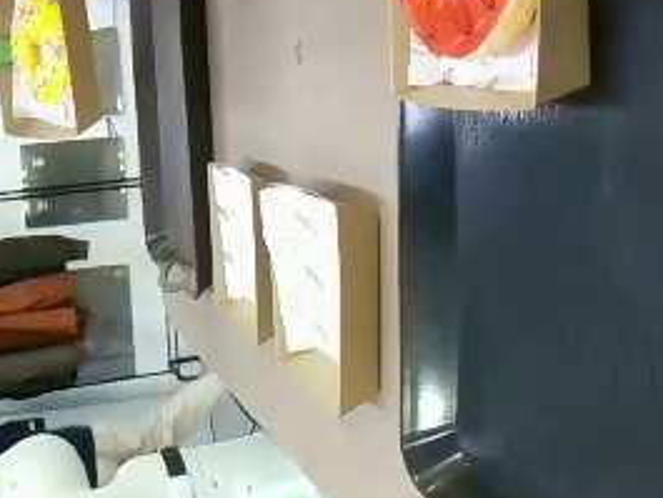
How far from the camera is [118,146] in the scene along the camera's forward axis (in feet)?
14.247

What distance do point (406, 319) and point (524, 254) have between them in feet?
0.308

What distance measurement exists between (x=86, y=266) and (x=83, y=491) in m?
3.426

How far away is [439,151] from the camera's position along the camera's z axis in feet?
1.546

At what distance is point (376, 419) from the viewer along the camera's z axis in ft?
2.010

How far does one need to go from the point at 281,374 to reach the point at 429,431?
1.048 feet

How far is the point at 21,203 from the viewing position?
4.188 metres

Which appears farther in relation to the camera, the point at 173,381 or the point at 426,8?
the point at 173,381

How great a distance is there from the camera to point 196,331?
42.98 inches

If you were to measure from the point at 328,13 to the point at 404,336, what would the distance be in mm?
246

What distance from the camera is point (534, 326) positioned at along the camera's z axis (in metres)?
0.419

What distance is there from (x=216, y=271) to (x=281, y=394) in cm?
15.6

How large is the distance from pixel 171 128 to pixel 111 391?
12.085 feet

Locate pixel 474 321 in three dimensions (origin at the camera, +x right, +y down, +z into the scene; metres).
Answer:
(0.075, 0.037, 0.470)

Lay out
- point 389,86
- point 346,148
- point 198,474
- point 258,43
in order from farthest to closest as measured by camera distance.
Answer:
point 198,474 > point 258,43 > point 346,148 > point 389,86

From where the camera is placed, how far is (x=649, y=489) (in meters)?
0.349

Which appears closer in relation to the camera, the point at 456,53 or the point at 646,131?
the point at 646,131

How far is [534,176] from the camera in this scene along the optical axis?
0.409 m

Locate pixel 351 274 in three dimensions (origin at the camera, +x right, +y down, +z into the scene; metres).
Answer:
(0.013, 0.016, 0.583)

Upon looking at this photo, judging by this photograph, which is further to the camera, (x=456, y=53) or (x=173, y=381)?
(x=173, y=381)

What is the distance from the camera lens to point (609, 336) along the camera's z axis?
14.51 inches

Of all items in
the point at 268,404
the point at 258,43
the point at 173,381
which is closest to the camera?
the point at 258,43

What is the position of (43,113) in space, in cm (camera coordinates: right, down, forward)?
(-23.0, -11.1, 70.2)
